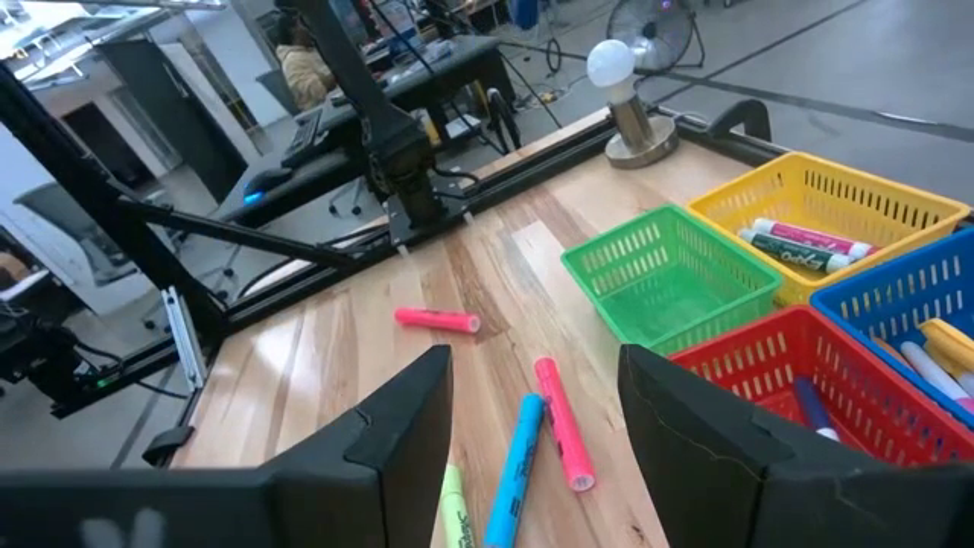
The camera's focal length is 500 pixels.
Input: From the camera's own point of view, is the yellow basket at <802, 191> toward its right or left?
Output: Right
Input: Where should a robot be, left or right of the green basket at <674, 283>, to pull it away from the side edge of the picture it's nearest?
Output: Left
